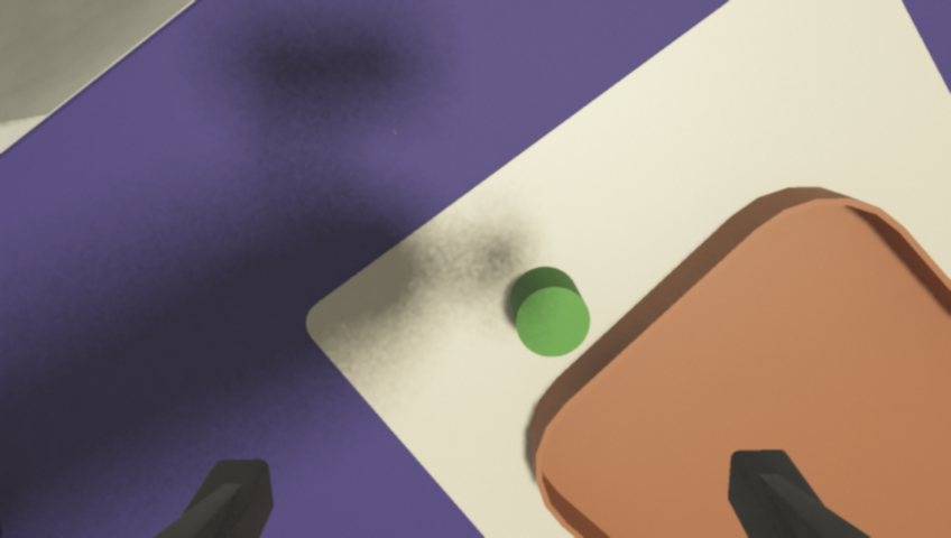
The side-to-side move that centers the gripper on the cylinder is 2 centimetres to the right.
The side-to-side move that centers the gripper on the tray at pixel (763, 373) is 12 centimetres to the right.
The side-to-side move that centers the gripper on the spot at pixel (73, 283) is 18 centimetres to the left.
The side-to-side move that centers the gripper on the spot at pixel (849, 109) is 14 centimetres to the right.
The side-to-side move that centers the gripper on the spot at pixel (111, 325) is 16 centimetres to the left.
